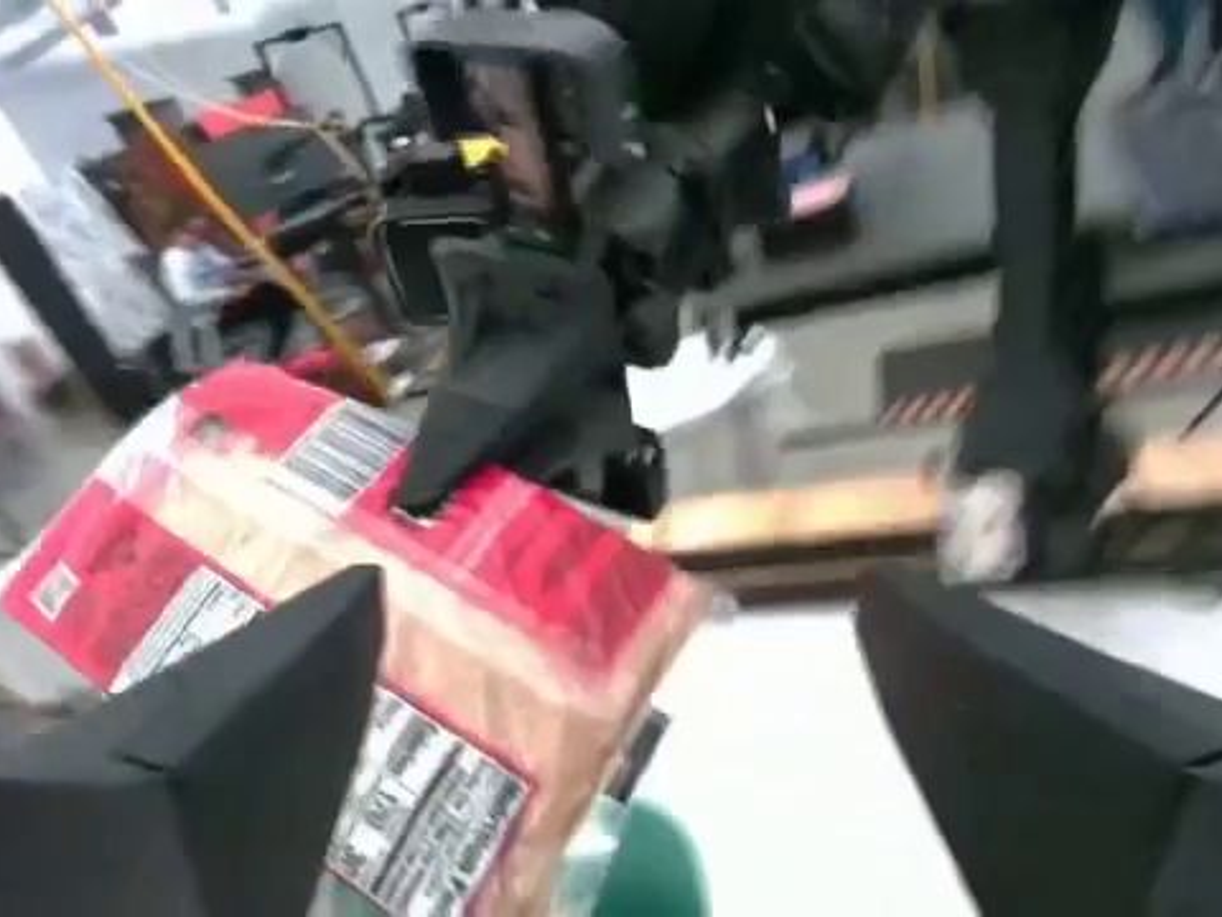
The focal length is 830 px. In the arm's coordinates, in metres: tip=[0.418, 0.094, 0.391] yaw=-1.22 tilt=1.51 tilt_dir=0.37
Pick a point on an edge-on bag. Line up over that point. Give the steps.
Edge-on bag: at (230, 508)
Where the gripper would land: below the picture
Error right in the picture ≈ -0.102 m
Error up in the picture ≈ 0.101 m
Picture right, in the arm's axes = (cos(yaw), sin(yaw)) = (cos(-1.22), sin(-1.22)) = (0.344, -0.939)
Picture up, in the arm's axes = (-sin(yaw), cos(yaw)) = (0.939, 0.344)
Move = error right × picture right + error up × picture up = -0.102 × (0.344, -0.939) + 0.101 × (0.939, 0.344) = (0.060, 0.131) m
Goal = tip + move = (0.418, 0.094) + (0.060, 0.131) = (0.478, 0.225) m
Distance to move = √(0.060² + 0.131²) = 0.144 m
Lined up before the move (within 0.02 m)? 0.144 ≥ 0.02, so no
